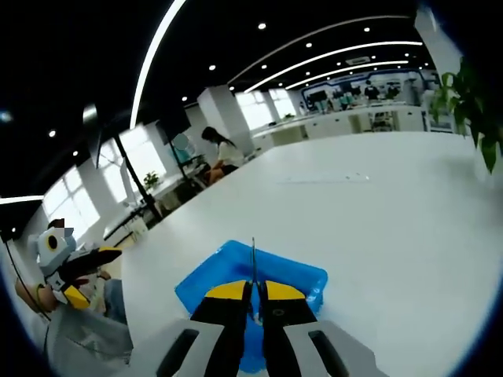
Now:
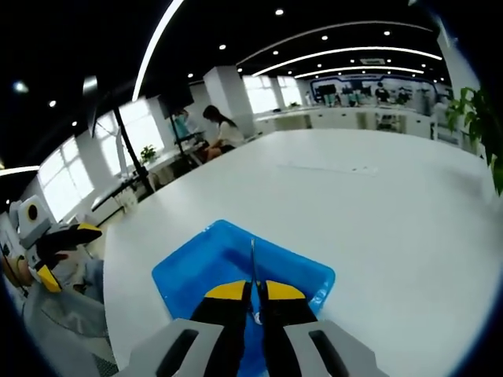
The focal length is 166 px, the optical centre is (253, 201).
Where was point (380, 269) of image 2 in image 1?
[375, 266]
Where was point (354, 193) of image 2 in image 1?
[349, 200]
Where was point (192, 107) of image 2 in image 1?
[190, 131]
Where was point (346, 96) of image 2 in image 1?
[337, 100]
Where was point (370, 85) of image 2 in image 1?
[359, 84]
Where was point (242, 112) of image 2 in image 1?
[239, 130]
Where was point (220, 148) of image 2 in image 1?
[221, 168]
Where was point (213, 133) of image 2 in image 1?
[213, 154]
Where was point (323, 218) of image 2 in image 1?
[321, 228]
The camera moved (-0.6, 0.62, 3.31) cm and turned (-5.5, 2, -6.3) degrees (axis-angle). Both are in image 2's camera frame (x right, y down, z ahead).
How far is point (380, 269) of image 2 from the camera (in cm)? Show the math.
Match in image 1: (375, 266)
Lens distortion: too large to triangulate
Depth by eye ~ 14.0 cm
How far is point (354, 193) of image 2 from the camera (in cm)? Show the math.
Match in image 1: (349, 200)
Lens distortion: too large to triangulate
Depth by eye ~ 27.4 cm
